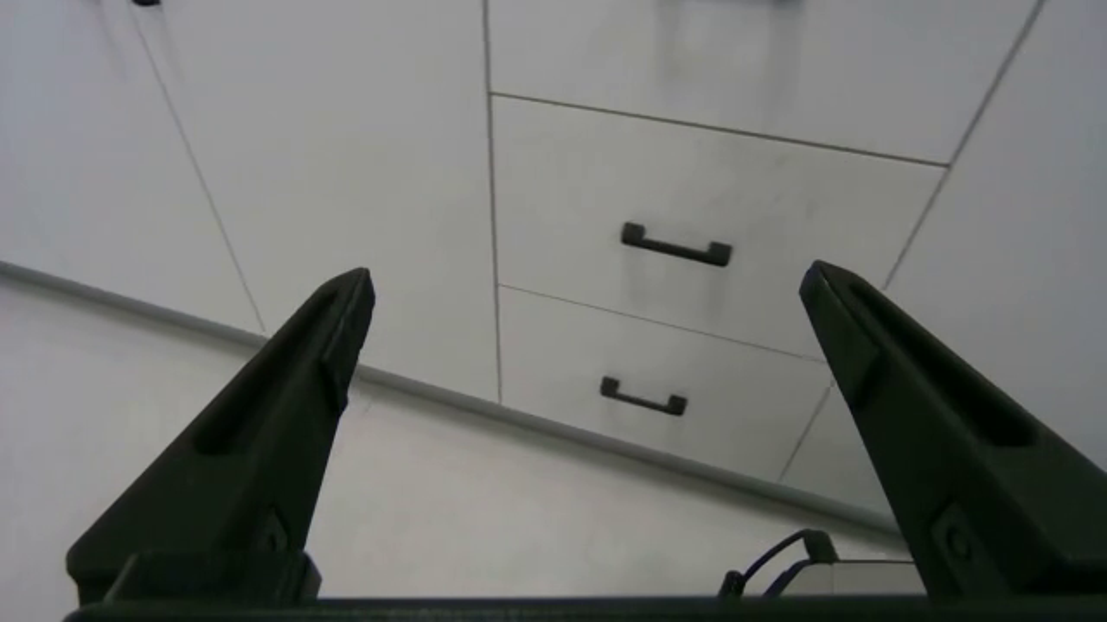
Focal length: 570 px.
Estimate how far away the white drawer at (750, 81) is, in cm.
42.5
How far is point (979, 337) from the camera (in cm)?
50.1
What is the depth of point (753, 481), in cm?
75.8
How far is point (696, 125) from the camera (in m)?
0.464
